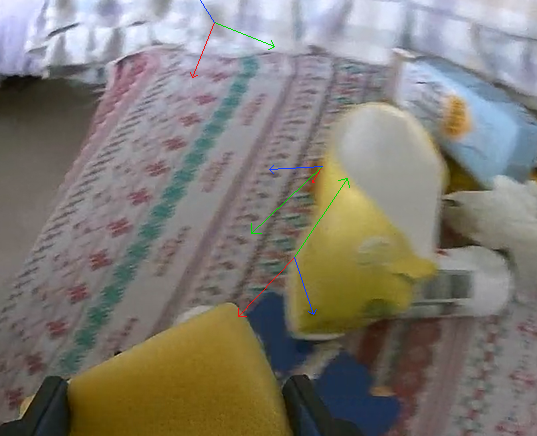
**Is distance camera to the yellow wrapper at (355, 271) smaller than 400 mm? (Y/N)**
Y

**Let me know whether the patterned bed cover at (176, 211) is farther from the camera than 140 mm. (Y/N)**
Y

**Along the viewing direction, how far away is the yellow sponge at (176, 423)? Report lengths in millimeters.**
approximately 94 mm

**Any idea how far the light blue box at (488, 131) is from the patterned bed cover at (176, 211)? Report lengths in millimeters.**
approximately 211 mm

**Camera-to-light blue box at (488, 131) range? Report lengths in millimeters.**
approximately 210 mm

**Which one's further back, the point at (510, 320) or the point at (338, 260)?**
the point at (510, 320)

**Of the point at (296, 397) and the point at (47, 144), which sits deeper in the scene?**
the point at (47, 144)

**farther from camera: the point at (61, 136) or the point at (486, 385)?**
the point at (61, 136)

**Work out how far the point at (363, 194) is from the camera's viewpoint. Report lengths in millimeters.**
approximately 162 mm

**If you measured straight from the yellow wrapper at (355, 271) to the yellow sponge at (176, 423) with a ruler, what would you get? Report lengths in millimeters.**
approximately 95 mm

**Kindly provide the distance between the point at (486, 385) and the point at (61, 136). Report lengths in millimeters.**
approximately 964 mm

